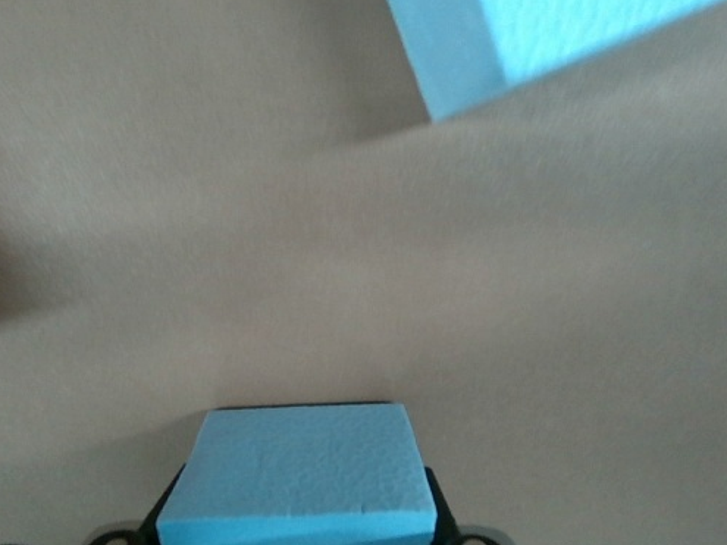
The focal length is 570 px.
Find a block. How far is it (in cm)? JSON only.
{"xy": [297, 520], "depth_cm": 11.8}
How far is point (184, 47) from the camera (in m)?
0.155
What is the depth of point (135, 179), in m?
0.160
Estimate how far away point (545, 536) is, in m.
0.189
